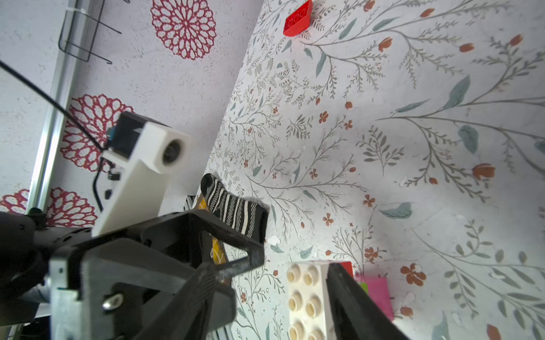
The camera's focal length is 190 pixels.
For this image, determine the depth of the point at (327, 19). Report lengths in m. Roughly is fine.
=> 0.32
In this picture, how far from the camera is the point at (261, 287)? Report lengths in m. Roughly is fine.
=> 0.31
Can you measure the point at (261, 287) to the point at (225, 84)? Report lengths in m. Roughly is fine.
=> 0.58
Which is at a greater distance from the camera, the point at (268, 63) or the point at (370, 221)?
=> point at (268, 63)
